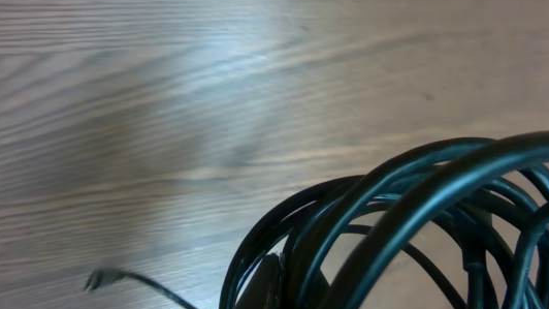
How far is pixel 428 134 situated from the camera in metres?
0.42

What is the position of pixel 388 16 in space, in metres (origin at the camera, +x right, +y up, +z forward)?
(0.131, 0.159, 0.377)

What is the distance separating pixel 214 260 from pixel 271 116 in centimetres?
16.6

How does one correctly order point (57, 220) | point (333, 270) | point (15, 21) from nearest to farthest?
point (15, 21) < point (57, 220) < point (333, 270)

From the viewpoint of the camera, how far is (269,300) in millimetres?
72

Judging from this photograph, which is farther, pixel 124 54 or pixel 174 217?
pixel 174 217

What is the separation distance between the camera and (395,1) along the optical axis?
376 mm

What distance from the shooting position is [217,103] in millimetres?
340

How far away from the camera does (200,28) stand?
32.5 cm

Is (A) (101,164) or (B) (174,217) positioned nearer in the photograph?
(A) (101,164)

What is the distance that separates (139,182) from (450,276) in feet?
1.40

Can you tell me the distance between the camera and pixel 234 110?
1.134ft

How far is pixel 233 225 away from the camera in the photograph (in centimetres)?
36.3

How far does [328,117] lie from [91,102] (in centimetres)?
23.4

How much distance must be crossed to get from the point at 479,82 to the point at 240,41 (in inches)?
12.49

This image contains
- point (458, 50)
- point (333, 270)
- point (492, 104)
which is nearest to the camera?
point (333, 270)

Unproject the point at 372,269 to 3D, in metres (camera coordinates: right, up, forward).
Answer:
(0.019, -0.022, 0.064)

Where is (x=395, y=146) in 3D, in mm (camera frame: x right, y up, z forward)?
(149, 10, 404)

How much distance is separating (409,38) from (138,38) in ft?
0.97

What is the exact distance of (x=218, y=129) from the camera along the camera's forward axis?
13.54 inches

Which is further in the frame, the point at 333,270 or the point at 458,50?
the point at 458,50

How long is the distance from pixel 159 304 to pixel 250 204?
13.8cm

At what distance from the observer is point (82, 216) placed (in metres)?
0.32
